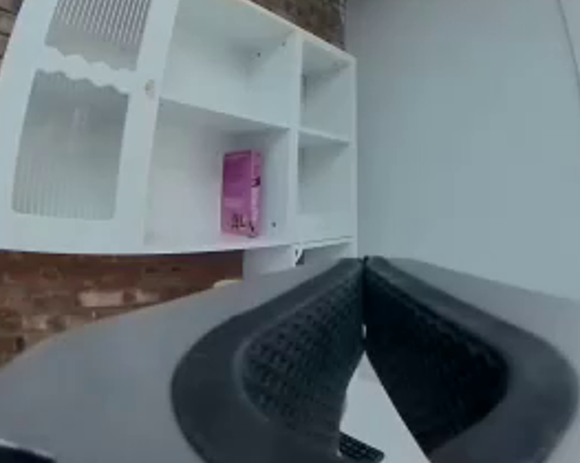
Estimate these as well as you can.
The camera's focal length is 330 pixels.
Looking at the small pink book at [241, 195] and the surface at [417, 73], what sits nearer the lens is the small pink book at [241, 195].
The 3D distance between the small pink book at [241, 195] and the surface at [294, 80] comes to 37 cm.
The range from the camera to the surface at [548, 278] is 95 cm.
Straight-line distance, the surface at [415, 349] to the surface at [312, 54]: 111 cm.
